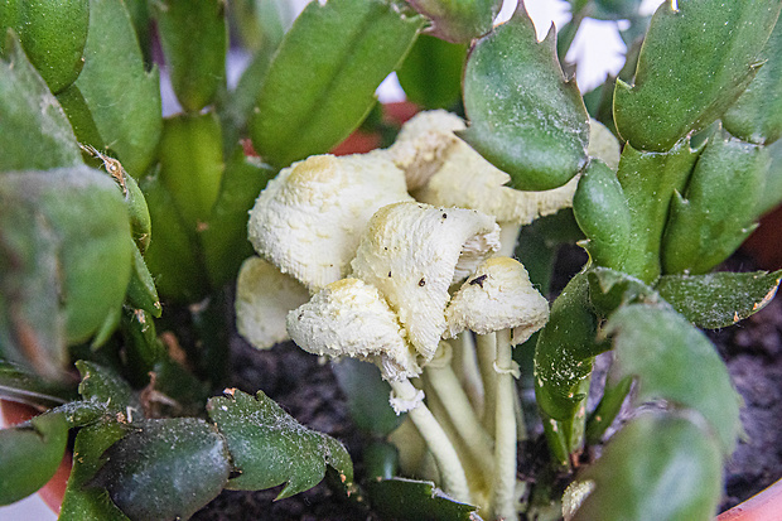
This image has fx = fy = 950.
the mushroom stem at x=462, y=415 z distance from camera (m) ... 0.254
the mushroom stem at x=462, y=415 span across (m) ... 0.006
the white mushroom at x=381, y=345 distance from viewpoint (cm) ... 20.5
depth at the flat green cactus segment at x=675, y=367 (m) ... 0.174
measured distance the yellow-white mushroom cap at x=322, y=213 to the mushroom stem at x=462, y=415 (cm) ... 6.7
